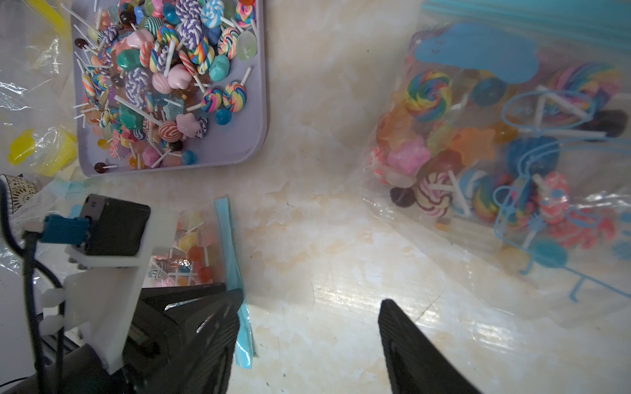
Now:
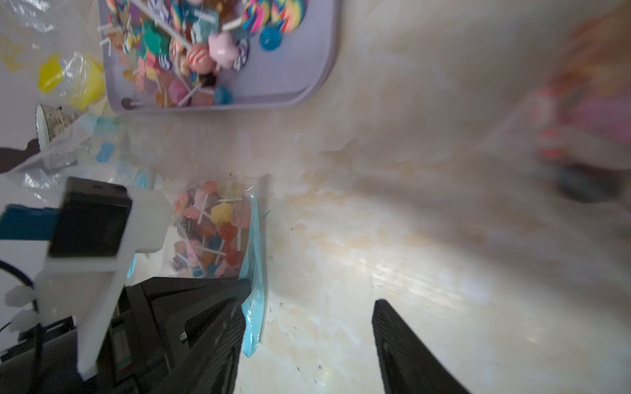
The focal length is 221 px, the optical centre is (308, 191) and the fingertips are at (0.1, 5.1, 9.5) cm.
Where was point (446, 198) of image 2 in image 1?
[347, 216]
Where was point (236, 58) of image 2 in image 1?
[199, 130]
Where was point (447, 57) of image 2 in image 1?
[334, 127]
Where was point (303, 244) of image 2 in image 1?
[261, 268]
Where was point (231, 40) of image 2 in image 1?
[194, 118]
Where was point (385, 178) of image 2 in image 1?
[310, 207]
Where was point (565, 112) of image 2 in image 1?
[385, 159]
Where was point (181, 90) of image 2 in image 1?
[153, 155]
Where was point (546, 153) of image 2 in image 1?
[381, 182]
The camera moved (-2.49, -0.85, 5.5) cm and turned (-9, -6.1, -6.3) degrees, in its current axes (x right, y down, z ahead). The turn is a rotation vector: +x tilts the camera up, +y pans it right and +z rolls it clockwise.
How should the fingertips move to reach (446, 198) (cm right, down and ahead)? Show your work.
In image 1: (347, 216)
Lens distortion: small
With the camera's turn undone = (347, 216) rotated by (9, 6.1, 6.3) degrees = (370, 187)
Parallax in x = 370 − 446 = -76 px
Pixels from centre = 370 − 308 = 62 px
Depth = (focal length × move right − pixels from centre × move ahead) / parallax = (221 × (-2.49) − 62 × 5.5) / (-76) = (-550.29 − 341) / (-76) = -891.29 / (-76) = 11.7 cm
Right of the camera = (x − centre x) × depth / focal length = (446 − 308) × 11.7 / 221 = 7.3 cm
Down from the camera = (y − centre y) × depth / focal length = (198 − 191) × 11.7 / 221 = 0.4 cm
From the fingertips = (right, down, depth) − fingertips = (7.3, 0.4, 11.7) − (0.1, 5.1, 9.5) = (7.2, -4.7, 2.2) cm
If I closed now, would that point be between the fingertips? no
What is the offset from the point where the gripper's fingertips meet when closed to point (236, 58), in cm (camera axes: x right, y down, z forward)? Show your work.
In image 1: (199, 130)
Lens distortion: small, but non-square pixels can throw off triangulation
Depth by eye ≈ 18.0 cm
Right of the camera ≈ -5.8 cm
Down from the camera ≈ -10.1 cm
From the fingertips = (right, down, depth) − fingertips = (-5.8, -10.1, 18.0) − (0.1, 5.1, 9.5) = (-5.9, -15.2, 8.5) cm
If I closed now, would that point be between the fingertips? no
